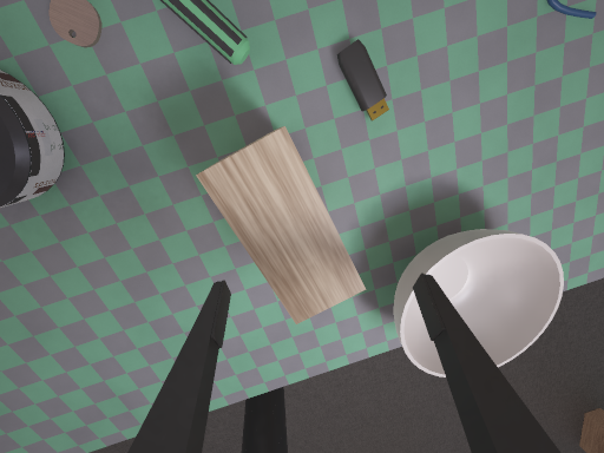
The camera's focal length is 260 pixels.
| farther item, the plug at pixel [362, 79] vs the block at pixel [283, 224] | plug |
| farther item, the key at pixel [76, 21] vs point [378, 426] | point [378, 426] |
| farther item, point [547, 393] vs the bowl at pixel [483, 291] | point [547, 393] |
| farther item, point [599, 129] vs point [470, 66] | point [599, 129] |
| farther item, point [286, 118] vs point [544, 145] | point [544, 145] |
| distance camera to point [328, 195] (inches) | 8.2 |
